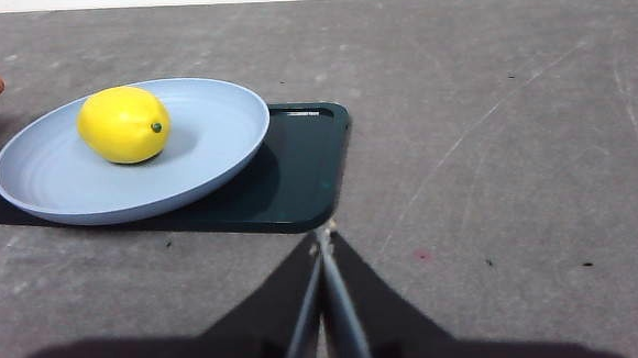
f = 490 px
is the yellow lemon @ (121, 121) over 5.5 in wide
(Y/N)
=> N
